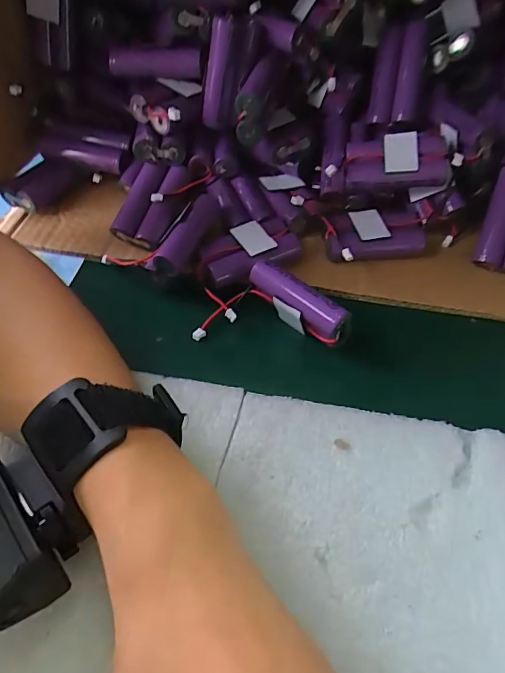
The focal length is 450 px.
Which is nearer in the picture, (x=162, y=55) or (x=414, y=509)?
(x=414, y=509)

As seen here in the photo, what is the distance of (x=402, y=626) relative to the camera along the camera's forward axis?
0.183m

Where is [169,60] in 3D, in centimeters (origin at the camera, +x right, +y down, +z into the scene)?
(-5.7, -19.0, 31.1)

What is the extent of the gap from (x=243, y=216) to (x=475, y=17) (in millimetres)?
226

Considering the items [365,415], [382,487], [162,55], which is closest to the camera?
[382,487]

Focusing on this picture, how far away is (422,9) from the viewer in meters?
0.322

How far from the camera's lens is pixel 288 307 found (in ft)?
0.862

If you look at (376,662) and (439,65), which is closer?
(376,662)

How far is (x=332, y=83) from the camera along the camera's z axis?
0.320 meters

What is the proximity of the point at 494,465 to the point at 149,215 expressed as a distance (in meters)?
0.256

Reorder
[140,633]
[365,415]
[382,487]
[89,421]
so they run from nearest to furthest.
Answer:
[140,633]
[89,421]
[382,487]
[365,415]

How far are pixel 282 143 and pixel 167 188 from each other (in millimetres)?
87

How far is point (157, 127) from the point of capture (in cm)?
31.1

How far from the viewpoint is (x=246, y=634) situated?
0.133 metres

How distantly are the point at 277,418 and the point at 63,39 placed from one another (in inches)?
12.55

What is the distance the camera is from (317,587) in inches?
7.57

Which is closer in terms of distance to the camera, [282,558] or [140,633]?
[140,633]

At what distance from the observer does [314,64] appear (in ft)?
1.074

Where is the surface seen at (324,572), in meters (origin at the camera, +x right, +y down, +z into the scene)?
(0.031, 0.102, 0.196)

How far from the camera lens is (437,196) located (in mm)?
319

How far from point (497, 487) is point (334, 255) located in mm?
172

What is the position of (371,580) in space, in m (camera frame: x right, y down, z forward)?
(0.051, 0.104, 0.193)

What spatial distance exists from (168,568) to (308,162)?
0.977 ft
